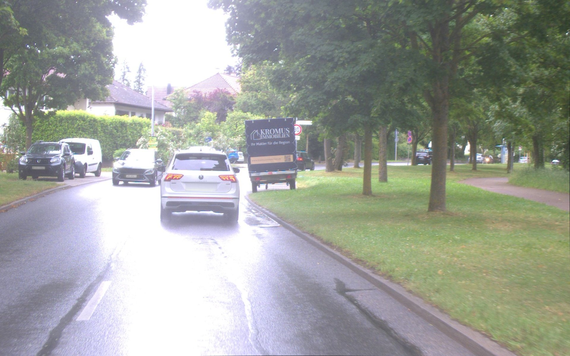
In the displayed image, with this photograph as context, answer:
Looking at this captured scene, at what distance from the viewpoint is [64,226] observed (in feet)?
69.4

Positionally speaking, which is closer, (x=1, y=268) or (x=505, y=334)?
(x=505, y=334)

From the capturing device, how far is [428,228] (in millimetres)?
18787

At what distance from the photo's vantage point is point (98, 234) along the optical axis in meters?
19.1

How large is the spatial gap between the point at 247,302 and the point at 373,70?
8.62 m

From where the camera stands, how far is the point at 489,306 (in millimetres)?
9301

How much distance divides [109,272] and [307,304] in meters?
3.91

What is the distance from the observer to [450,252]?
1437 cm

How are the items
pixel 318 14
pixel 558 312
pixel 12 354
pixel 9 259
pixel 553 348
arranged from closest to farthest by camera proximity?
pixel 553 348 → pixel 12 354 → pixel 558 312 → pixel 9 259 → pixel 318 14

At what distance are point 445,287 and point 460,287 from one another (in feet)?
0.63

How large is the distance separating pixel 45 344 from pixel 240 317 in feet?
6.65

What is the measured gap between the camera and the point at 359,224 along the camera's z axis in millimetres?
19859

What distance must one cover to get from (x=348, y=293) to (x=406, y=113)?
1915 cm

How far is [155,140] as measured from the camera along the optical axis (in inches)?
2519

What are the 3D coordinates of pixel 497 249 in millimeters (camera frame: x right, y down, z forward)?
(3173, 1107, 15058)

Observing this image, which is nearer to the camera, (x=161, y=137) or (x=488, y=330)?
(x=488, y=330)

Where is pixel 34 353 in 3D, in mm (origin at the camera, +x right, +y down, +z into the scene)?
(-1895, 1360, 7765)

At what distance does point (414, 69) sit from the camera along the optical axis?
1859 centimetres

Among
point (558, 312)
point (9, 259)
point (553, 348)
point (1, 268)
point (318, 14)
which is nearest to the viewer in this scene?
point (553, 348)

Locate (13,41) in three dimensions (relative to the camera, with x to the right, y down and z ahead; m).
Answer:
(-10.09, -4.94, 38.07)

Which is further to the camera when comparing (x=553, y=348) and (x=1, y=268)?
(x=1, y=268)

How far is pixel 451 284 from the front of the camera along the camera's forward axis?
10994mm

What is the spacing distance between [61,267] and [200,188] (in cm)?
867
